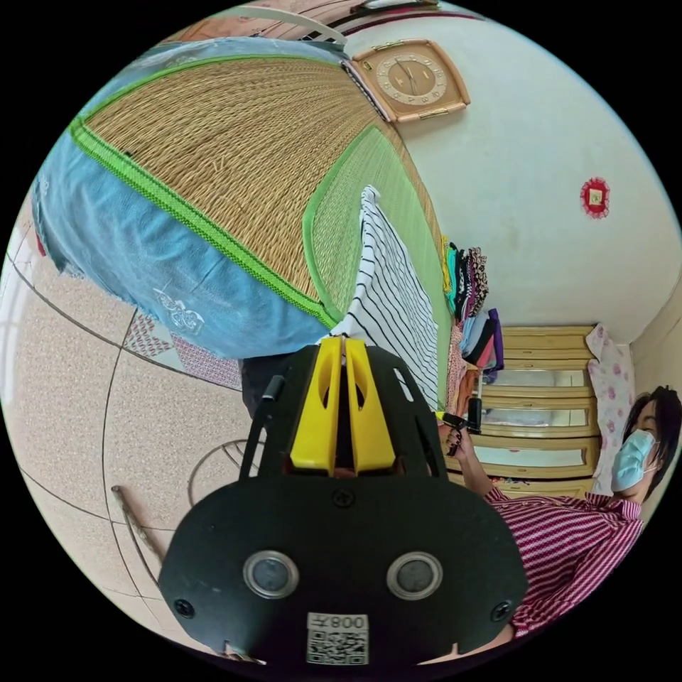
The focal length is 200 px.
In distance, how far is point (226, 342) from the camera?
0.847ft

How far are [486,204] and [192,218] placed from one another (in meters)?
1.277

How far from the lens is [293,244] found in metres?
0.182

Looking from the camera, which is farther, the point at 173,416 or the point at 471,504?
the point at 173,416

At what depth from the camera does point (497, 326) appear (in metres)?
1.357

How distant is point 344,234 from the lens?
25.4 centimetres

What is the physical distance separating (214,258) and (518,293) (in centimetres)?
187.0

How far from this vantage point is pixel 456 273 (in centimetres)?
96.2

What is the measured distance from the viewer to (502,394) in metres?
1.459

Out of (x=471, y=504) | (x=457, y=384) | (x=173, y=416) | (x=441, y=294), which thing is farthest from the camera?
(x=457, y=384)

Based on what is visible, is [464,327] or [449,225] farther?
[464,327]

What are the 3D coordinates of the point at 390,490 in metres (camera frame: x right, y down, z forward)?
(0.013, 0.041, 0.048)

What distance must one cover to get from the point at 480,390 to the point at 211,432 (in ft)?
6.239

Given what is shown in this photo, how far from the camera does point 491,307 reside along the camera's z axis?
4.774 ft

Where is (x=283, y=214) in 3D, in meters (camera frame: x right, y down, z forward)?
(-0.060, -0.133, 0.169)

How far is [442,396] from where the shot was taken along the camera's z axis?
0.893m

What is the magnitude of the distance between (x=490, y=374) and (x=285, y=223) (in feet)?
6.721

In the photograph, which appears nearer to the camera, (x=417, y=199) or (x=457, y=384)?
(x=417, y=199)

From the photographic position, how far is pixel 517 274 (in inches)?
41.66

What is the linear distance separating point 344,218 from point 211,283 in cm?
20.5

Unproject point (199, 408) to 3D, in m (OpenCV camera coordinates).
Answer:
(-0.481, 0.203, 0.542)

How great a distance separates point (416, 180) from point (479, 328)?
1.176 m

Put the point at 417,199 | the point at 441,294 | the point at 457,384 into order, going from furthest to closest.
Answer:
the point at 457,384 > the point at 441,294 > the point at 417,199
